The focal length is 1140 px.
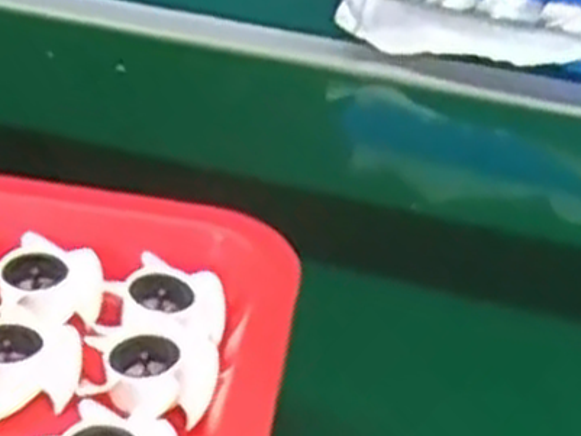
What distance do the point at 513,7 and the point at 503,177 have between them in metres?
0.143

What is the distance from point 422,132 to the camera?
2.824 feet

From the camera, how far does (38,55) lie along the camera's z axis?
780mm

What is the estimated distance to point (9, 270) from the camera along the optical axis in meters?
0.393

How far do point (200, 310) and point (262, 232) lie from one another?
3.6 cm

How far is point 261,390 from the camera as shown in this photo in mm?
330

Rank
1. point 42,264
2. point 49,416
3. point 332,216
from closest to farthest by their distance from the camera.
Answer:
1. point 49,416
2. point 42,264
3. point 332,216

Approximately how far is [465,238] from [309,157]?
0.236 meters

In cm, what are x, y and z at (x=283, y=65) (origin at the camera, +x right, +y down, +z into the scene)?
(-0.5, -10.6, 80.3)

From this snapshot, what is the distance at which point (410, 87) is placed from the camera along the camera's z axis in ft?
2.595

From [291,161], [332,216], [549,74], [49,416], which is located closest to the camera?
[49,416]

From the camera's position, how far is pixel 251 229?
0.399m

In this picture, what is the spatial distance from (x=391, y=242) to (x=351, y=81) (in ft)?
0.645

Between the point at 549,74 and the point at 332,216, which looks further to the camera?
the point at 549,74

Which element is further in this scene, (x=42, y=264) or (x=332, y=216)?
(x=332, y=216)

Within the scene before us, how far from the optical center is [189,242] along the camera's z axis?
15.84 inches

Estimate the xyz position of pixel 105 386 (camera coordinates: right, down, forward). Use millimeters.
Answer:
(-58, 53, 353)

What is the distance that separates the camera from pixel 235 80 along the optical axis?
0.823 metres

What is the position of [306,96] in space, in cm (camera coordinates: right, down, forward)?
(1.1, -8.8, 83.7)

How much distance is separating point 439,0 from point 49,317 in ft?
1.680

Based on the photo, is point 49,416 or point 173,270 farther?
point 173,270

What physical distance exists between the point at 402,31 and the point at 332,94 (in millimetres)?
69

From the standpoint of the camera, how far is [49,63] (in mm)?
782
